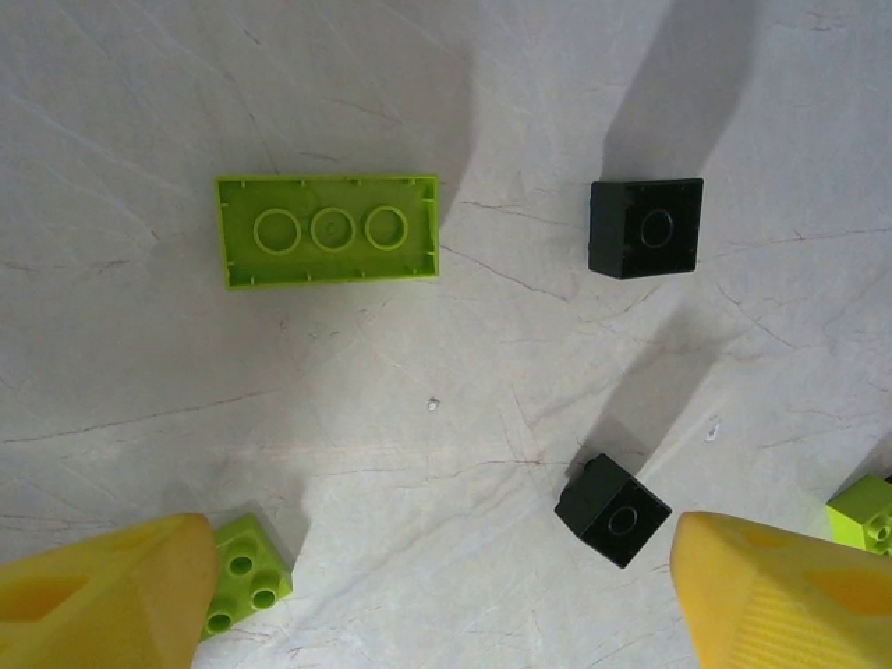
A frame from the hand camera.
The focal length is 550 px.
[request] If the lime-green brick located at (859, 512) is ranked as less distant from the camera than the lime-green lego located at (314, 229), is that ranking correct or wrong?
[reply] Wrong
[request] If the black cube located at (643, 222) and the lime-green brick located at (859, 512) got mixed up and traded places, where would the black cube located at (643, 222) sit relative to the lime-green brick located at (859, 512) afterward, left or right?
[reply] Right
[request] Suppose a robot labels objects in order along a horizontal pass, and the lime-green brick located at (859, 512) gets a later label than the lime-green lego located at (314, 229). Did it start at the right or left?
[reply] Left
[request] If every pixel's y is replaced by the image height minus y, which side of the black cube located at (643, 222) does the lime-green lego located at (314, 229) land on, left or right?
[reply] Left
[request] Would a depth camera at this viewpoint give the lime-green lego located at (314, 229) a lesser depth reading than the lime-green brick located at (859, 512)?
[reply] Yes
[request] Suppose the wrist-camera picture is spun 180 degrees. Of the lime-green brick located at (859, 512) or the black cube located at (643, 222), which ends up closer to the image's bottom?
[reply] The black cube
